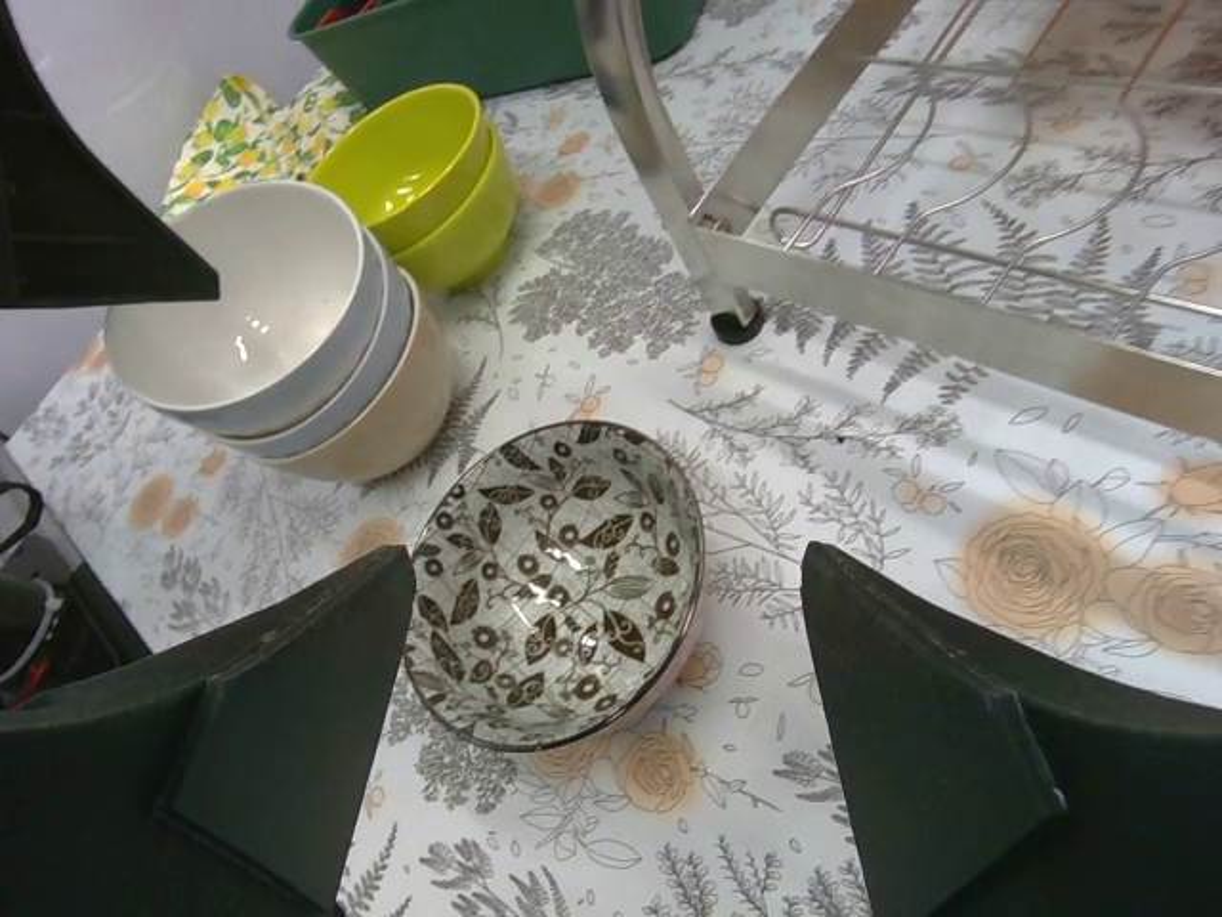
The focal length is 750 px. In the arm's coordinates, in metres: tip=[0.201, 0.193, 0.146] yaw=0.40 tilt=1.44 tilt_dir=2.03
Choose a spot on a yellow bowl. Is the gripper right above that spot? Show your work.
Yellow bowl: at (409, 161)
Where the gripper would land: (785, 714)
Error right in the image ≈ -0.168 m
Error up in the image ≈ 0.321 m
Image right, in the arm's axes = (cos(yaw), sin(yaw)) = (cos(0.40), sin(0.40)) = (0.921, 0.389)
Image up, in the arm's axes = (-sin(yaw), cos(yaw)) = (-0.389, 0.921)
Move = error right · image right + error up · image up = -0.168 · (0.921, 0.389) + 0.321 · (-0.389, 0.921) = (-0.280, 0.230) m
New position = tip + move = (0.201, 0.193) + (-0.280, 0.230) = (-0.079, 0.423) m
Distance to move = √((-0.280)² + 0.230²) = 0.362 m
Lined up (within 0.02 m)? 0.362 ≥ 0.02, so no
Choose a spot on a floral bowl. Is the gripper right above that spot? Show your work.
Floral bowl: at (562, 554)
Where the gripper would land: (785, 714)
Error right in the image ≈ -0.079 m
Error up in the image ≈ 0.068 m
Image right, in the arm's axes = (cos(yaw), sin(yaw)) = (cos(0.40), sin(0.40)) = (0.921, 0.389)
Image up, in the arm's axes = (-sin(yaw), cos(yaw)) = (-0.389, 0.921)
Move = error right · image right + error up · image up = -0.079 · (0.921, 0.389) + 0.068 · (-0.389, 0.921) = (-0.099, 0.032) m
New position = tip + move = (0.201, 0.193) + (-0.099, 0.032) = (0.102, 0.225) m
Distance to move = √((-0.099)² + 0.032²) = 0.104 m
Lined up (within 0.02 m)? 0.104 ≥ 0.02, so no
